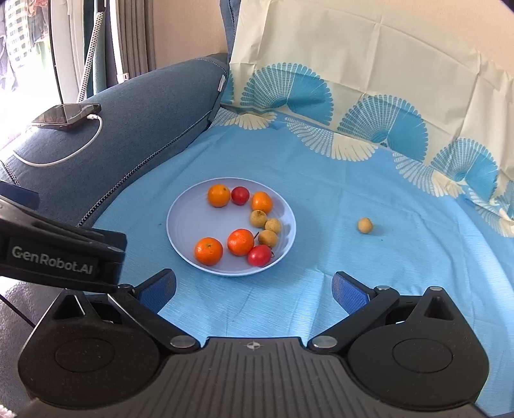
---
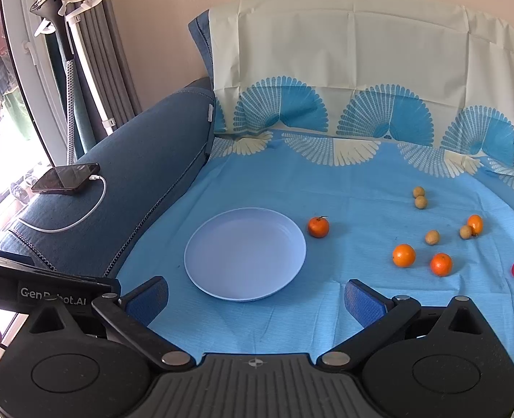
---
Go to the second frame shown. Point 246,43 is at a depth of 63 centimetres.
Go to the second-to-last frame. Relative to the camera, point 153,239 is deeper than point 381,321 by 28 centimetres.
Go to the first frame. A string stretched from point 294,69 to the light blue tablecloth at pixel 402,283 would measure 56 centimetres.
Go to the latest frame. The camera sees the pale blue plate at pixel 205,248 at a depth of 46 centimetres.
